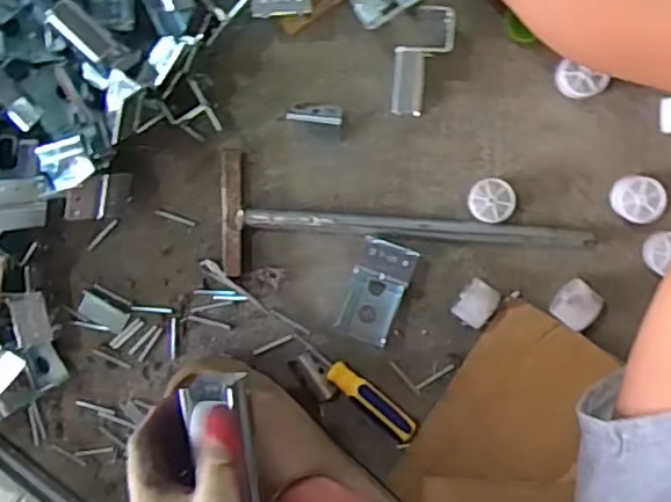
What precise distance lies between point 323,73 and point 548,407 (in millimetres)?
332

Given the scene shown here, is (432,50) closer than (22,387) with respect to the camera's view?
Yes

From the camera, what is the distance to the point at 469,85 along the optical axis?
575mm

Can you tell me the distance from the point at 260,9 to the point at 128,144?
168 millimetres

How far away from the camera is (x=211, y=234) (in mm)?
623

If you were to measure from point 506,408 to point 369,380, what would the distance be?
0.117 meters

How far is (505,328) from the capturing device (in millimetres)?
595

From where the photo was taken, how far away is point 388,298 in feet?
1.971

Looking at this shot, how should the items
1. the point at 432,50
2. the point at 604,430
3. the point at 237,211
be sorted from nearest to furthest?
1. the point at 604,430
2. the point at 432,50
3. the point at 237,211

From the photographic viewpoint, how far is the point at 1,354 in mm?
630

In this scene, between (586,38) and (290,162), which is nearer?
(586,38)

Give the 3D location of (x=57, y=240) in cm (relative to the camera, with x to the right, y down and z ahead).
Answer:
(-24.6, -0.9, 63.4)

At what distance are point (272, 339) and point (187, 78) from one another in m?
0.233

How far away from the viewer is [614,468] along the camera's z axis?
475mm

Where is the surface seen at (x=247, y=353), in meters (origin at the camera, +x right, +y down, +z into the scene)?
(-0.078, 0.091, 0.638)

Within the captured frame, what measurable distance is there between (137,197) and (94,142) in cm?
6.4

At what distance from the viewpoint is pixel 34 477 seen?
0.676m

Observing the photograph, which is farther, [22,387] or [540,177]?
[22,387]

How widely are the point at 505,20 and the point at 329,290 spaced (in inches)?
10.34

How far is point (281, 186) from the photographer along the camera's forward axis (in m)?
0.609

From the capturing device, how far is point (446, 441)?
0.610 meters

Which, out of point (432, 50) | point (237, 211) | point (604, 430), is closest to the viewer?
point (604, 430)

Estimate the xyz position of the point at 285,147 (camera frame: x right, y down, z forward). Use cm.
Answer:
(-4.3, -8.7, 60.4)
